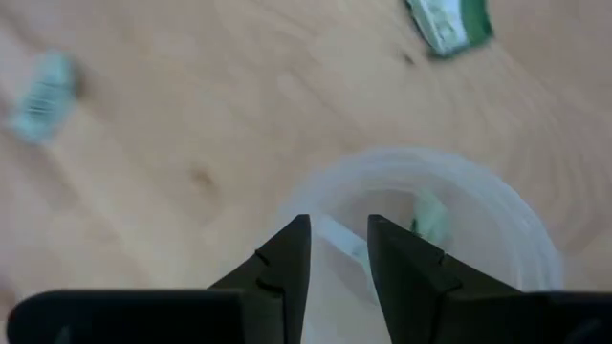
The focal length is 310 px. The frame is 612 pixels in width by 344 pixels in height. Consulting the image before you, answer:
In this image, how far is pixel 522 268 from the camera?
0.152 m

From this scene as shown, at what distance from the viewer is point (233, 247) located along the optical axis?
0.608 feet

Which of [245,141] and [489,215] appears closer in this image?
[489,215]

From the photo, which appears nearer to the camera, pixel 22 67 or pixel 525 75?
pixel 525 75

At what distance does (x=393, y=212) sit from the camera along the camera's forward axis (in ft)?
0.537

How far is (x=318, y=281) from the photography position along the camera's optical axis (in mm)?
175

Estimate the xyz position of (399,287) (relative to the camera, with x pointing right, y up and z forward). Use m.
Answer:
(0.023, -0.029, 0.078)

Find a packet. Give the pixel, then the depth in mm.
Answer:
[429, 217], 160 mm

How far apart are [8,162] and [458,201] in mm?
299

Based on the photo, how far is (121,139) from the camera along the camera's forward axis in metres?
0.198

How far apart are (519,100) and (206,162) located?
17.0cm

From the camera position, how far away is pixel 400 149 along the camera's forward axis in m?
0.161

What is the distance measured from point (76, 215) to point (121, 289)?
2.34 inches

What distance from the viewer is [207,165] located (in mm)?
186

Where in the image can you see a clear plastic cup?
(497, 229)

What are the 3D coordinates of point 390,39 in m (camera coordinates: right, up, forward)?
(0.043, 0.069, 0.159)

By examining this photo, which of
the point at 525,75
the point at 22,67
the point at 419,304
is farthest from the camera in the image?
the point at 22,67

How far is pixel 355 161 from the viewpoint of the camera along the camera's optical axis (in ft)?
0.546

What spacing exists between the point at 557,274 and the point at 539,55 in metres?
0.106
